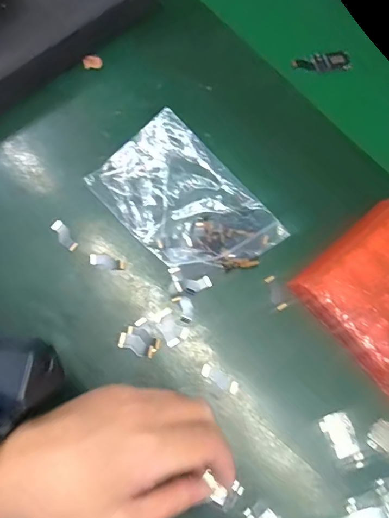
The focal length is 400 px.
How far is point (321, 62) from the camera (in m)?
0.398
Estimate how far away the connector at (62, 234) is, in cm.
32.3
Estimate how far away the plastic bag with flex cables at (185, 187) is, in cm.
32.9
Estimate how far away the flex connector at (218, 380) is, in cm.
29.7
